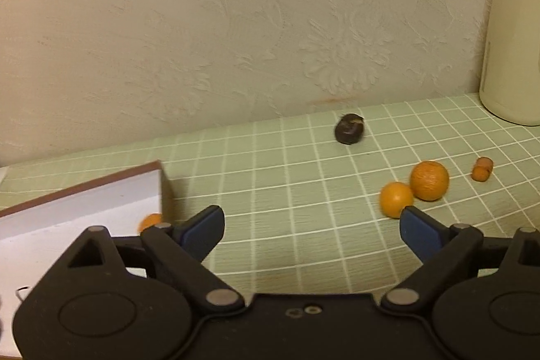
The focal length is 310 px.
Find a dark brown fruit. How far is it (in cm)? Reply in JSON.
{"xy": [350, 128], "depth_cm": 36.7}
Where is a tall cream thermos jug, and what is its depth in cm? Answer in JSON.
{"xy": [522, 39], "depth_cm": 32.0}
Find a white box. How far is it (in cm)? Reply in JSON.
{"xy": [70, 224], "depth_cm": 26.9}
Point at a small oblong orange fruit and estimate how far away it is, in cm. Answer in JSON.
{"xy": [482, 169], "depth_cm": 29.0}
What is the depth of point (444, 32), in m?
0.429
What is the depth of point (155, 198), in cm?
30.6
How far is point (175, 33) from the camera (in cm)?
37.2
